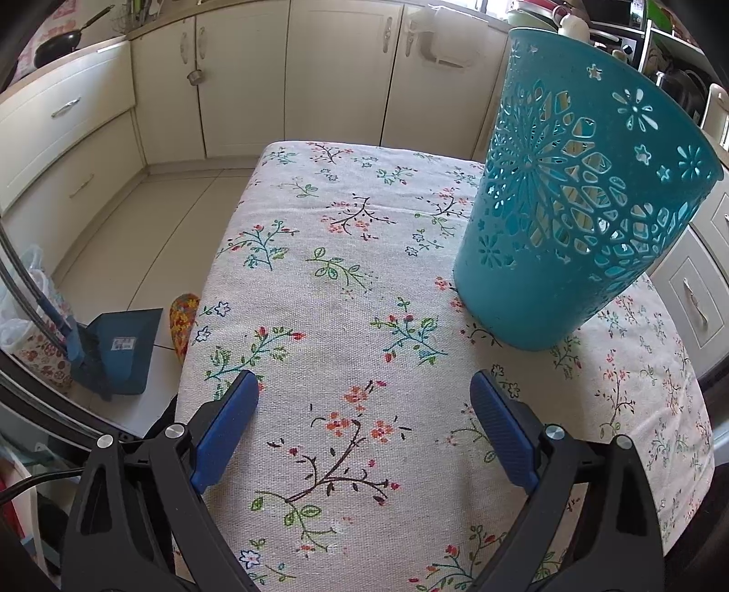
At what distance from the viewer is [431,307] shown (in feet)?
0.536

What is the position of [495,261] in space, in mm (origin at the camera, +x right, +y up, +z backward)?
(69, 18, -134)

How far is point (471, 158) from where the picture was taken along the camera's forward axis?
3.107 feet

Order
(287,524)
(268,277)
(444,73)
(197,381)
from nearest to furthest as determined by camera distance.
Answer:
(287,524) < (197,381) < (268,277) < (444,73)

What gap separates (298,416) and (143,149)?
56.44 inches

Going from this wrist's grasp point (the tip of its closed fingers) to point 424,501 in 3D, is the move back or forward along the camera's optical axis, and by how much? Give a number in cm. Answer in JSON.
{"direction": "back", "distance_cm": 3.6}

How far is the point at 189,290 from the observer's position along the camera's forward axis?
2.117ft

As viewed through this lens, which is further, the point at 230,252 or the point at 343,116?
the point at 343,116

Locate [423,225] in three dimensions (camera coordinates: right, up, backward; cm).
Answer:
(4.8, 5.5, -21.2)

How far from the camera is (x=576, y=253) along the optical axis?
0.301ft

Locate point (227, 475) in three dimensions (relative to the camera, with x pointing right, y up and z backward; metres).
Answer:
(-0.056, -0.075, -0.089)

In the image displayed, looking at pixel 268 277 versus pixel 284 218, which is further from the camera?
pixel 284 218

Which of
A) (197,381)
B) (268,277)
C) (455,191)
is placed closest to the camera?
(197,381)

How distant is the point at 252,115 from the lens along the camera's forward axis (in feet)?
2.727

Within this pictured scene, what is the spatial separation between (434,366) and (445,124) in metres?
1.013

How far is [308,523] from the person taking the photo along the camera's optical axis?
0.083 m

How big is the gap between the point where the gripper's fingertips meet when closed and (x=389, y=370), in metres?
0.014

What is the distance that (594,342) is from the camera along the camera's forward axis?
16.2 centimetres

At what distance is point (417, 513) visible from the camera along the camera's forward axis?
9.0 centimetres

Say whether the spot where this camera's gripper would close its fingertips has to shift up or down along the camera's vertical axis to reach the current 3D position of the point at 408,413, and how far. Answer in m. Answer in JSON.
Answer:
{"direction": "down", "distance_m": 0.020}

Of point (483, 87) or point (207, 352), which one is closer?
point (207, 352)

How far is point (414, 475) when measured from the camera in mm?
102

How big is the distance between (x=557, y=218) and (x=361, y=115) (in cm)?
98.2

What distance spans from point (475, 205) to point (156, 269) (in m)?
0.865

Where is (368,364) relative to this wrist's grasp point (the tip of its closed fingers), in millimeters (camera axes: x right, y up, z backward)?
(3, 1, -4)

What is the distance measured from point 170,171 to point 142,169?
6.48 inches

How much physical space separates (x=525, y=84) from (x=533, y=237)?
0.069 metres
